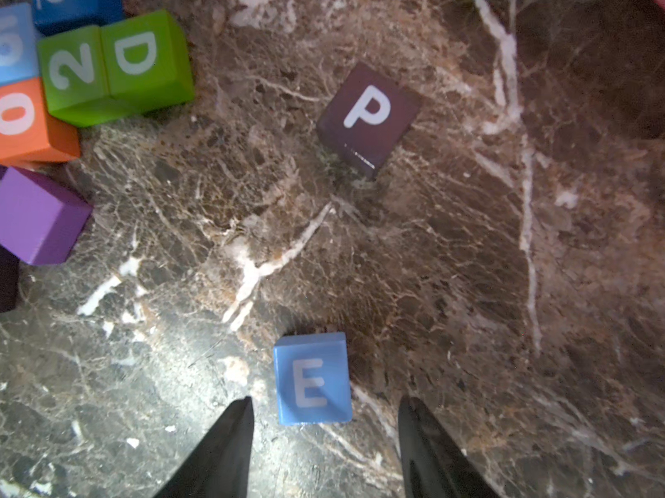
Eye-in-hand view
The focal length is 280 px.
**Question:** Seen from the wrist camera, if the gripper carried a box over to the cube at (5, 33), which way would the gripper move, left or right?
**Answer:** left

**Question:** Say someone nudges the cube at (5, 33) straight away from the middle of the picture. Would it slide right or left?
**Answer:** left

